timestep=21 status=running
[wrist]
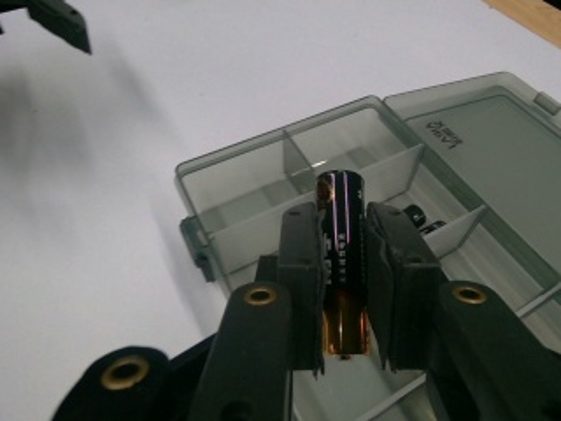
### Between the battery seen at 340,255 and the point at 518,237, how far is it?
Approximately 5 in.

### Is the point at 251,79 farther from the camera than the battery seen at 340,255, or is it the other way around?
The point at 251,79.

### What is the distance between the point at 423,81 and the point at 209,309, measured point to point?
Approximately 10 in.

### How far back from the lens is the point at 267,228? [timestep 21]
Approximately 8 in.

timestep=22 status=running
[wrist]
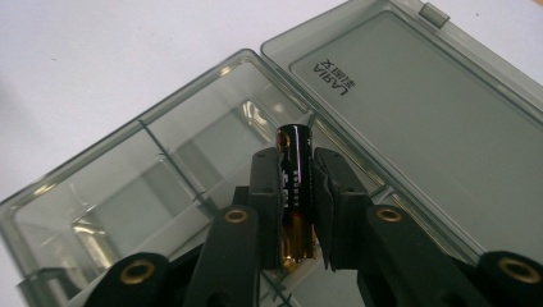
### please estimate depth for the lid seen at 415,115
Approximately 7 in.

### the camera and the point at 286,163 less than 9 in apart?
Yes.

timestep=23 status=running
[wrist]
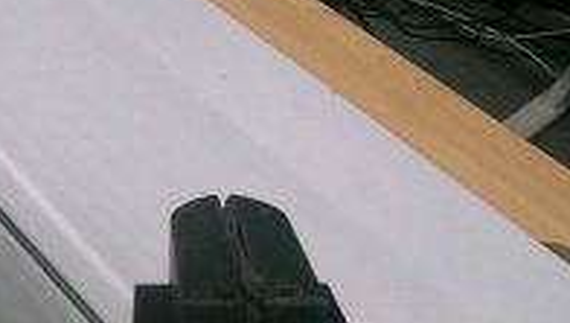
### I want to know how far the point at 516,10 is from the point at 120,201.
Approximately 75 in.

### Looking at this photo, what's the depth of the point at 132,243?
Approximately 10 in.

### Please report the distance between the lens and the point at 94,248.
Approximately 10 in.

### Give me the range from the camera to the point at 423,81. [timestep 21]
Approximately 12 in.

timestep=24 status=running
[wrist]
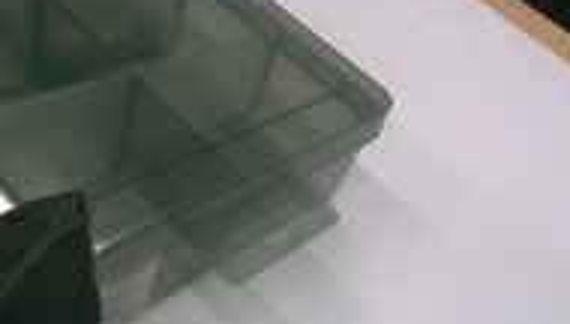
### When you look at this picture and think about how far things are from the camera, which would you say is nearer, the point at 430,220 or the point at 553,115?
The point at 430,220.

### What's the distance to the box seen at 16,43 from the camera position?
Approximately 9 in.

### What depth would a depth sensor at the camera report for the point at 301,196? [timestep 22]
Approximately 4 in.

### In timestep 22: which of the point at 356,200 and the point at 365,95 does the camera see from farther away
The point at 365,95.

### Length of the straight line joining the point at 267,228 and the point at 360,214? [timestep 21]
Approximately 4 in.

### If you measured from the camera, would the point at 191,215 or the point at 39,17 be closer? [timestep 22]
The point at 191,215.

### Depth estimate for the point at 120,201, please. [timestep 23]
Approximately 11 in.

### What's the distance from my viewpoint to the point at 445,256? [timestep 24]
Approximately 9 in.

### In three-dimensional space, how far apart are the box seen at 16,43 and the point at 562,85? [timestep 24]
Approximately 11 in.

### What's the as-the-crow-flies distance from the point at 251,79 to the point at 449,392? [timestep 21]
Approximately 11 in.

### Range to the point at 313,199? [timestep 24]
Approximately 7 in.

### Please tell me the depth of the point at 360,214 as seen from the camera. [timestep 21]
Approximately 4 in.

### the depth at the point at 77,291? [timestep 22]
Approximately 5 in.

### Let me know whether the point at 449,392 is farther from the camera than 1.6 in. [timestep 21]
Yes.

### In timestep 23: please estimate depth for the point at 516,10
Approximately 78 in.

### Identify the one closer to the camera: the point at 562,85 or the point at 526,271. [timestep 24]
The point at 526,271.

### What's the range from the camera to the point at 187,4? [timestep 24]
Approximately 10 in.

